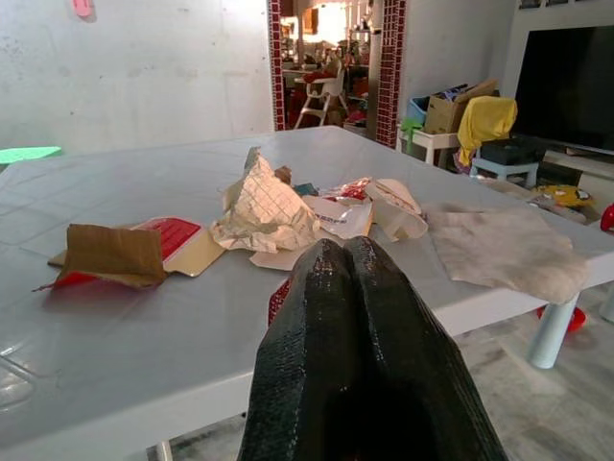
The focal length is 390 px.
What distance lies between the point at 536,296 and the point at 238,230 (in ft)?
0.99

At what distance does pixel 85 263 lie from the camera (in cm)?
38.5

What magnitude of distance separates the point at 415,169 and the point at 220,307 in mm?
517

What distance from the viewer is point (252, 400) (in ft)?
0.19

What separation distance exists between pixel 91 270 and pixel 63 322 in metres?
0.07

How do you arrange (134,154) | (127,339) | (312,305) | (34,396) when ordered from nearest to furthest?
(312,305) → (34,396) → (127,339) → (134,154)

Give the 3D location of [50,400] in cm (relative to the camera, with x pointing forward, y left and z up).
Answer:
(25.4, 16.8, -11.4)

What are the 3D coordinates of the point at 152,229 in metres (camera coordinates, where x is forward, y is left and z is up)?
(0.433, 0.173, -0.002)

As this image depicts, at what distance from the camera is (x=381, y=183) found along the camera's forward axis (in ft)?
1.63

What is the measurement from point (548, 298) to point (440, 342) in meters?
0.38

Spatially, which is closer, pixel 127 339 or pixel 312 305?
pixel 312 305

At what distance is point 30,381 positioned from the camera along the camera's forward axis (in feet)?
0.88

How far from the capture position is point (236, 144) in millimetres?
911

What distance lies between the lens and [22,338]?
30.9 centimetres

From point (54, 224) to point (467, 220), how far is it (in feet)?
1.78

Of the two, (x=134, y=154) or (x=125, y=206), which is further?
(x=134, y=154)

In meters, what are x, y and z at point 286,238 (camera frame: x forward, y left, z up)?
(0.407, 0.022, -0.012)

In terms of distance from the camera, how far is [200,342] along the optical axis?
0.984 feet

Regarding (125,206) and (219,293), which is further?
(125,206)

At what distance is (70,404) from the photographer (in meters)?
0.25

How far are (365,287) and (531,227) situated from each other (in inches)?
18.92

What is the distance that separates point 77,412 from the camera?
24.5 cm

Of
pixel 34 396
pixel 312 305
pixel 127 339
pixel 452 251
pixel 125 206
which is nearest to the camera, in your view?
pixel 312 305
